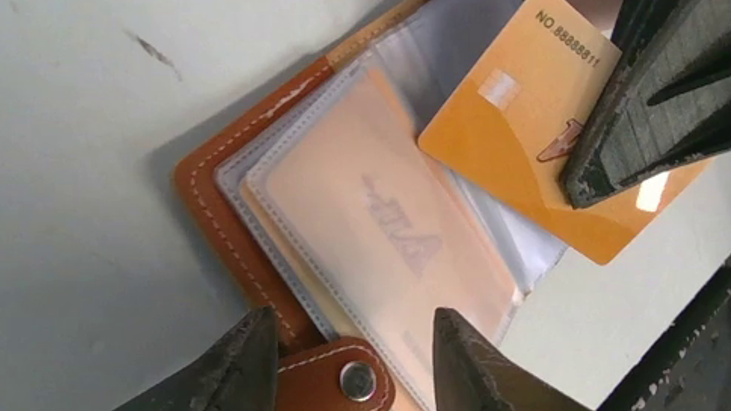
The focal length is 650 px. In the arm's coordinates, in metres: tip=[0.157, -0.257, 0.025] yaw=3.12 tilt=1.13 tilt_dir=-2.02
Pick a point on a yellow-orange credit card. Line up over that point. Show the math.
Yellow-orange credit card: at (500, 135)
Spot straight below the gripper: (321, 323)
Error right in the image ≈ 0.052 m
Error up in the image ≈ 0.052 m
Image right, in the arm's axes = (cos(yaw), sin(yaw)) = (cos(3.12), sin(3.12)) = (-1.000, 0.022)
Image up, in the arm's axes = (-sin(yaw), cos(yaw)) = (-0.022, -1.000)
Move = error right × image right + error up × image up = 0.052 × (-1.000, 0.022) + 0.052 × (-0.022, -1.000) = (-0.053, -0.051) m
Target = tip + move = (0.157, -0.257) + (-0.053, -0.051) = (0.104, -0.308) m
Length of the move = √((-0.053)² + (-0.051)²) = 0.074 m
Lined up to begin with (within 0.02 m)? 0.074 ≥ 0.02, so no
